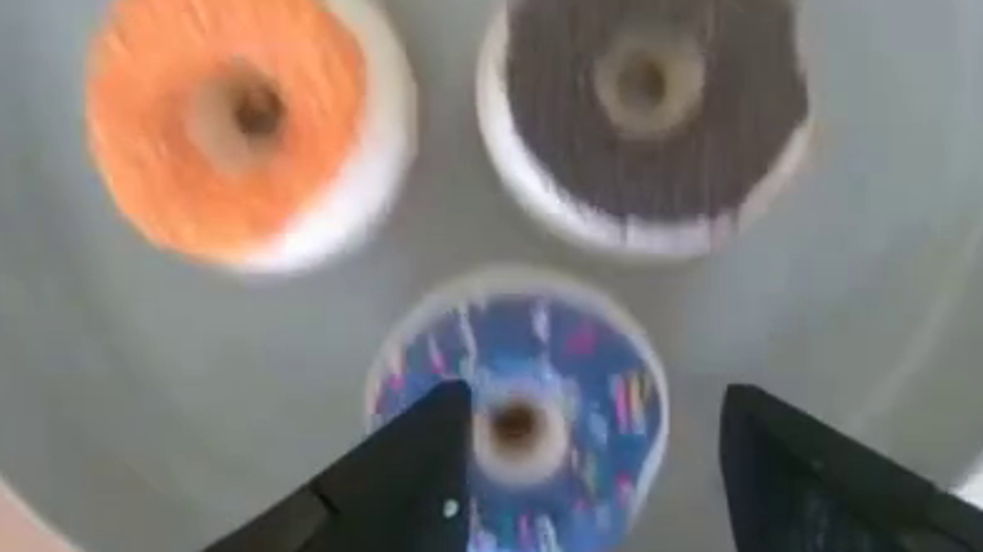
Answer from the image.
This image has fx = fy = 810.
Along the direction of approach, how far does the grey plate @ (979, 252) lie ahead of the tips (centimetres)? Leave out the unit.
3.3
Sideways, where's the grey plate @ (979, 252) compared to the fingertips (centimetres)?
right by 6.4
